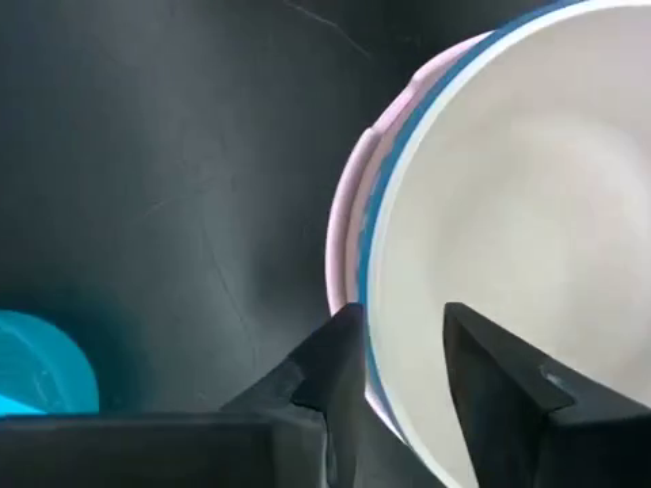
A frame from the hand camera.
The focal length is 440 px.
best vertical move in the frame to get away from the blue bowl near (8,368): up
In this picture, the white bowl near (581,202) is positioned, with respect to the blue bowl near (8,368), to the right.
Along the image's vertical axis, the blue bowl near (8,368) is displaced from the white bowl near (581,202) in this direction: down.
